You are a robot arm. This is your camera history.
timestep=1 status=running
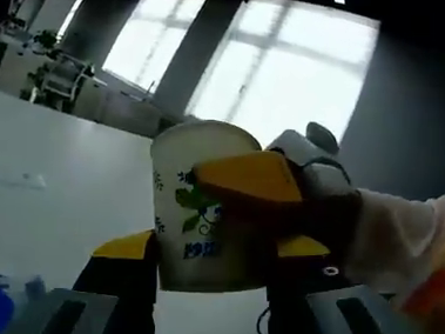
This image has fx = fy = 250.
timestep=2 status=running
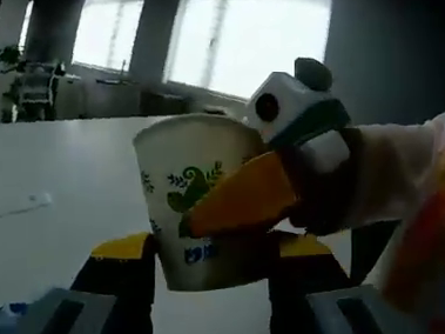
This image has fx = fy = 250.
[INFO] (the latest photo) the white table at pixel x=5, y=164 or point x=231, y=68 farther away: point x=231, y=68
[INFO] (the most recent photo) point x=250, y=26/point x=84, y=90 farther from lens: point x=250, y=26
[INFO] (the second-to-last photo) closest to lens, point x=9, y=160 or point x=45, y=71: point x=9, y=160
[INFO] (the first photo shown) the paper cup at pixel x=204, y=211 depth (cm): 10.2
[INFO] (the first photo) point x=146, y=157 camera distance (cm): 101.8
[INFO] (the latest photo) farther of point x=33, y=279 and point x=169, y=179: point x=33, y=279
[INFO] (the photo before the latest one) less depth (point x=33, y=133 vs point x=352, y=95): point x=33, y=133
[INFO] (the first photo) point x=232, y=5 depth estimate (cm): 273.2
